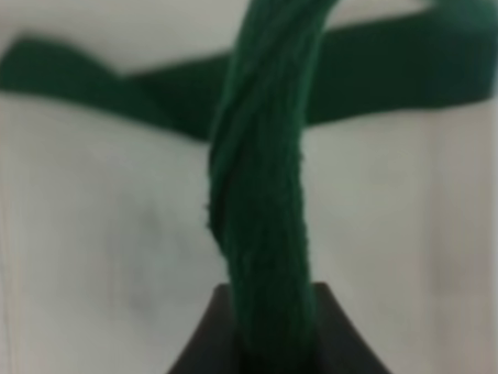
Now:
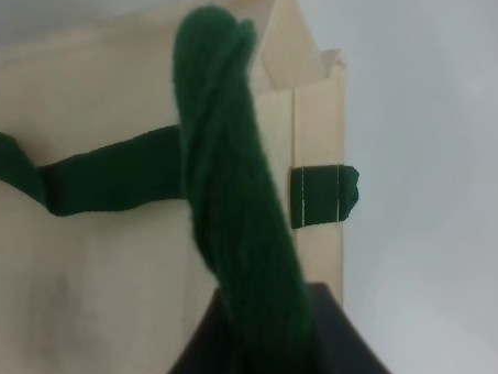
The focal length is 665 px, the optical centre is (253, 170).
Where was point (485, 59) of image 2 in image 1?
out of view
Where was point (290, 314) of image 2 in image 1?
on the gripper
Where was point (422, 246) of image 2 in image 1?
out of view
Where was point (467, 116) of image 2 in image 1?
out of view
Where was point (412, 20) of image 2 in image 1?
out of view
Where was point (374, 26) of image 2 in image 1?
out of view
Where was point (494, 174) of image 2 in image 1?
out of view
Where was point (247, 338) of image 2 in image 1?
on the gripper
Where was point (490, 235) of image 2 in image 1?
out of view
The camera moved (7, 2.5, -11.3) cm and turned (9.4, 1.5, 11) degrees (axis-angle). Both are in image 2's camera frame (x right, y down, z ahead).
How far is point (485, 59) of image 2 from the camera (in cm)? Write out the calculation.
Same point in image 1: out of view, so can't triangulate
Depth by eye ≈ 46.1 cm
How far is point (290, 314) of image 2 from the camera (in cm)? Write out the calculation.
Same point in image 1: it moves with the camera, so can't triangulate
Depth by eye ≈ 9.4 cm
